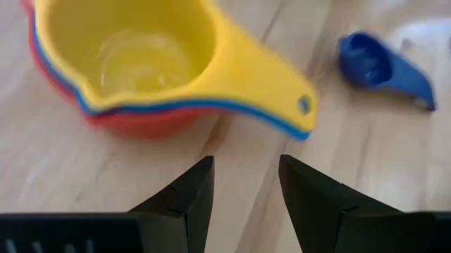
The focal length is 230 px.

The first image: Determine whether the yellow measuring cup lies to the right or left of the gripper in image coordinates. Left.
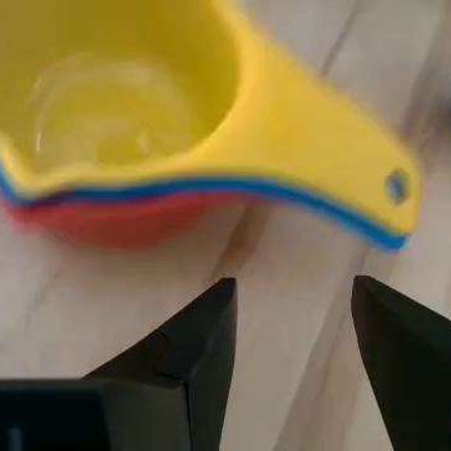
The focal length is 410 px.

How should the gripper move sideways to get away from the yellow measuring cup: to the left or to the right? Right.
